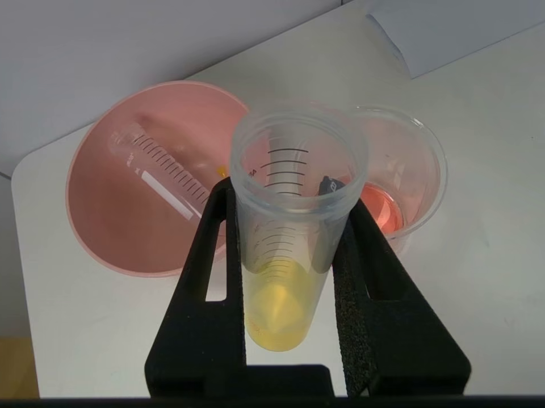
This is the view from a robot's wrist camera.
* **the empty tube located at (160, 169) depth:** 275 mm
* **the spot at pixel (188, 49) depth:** 344 mm
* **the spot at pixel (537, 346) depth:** 253 mm
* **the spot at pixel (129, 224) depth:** 297 mm
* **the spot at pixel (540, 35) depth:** 329 mm
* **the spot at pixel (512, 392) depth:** 246 mm
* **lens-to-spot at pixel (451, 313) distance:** 266 mm
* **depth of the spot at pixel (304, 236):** 97 mm
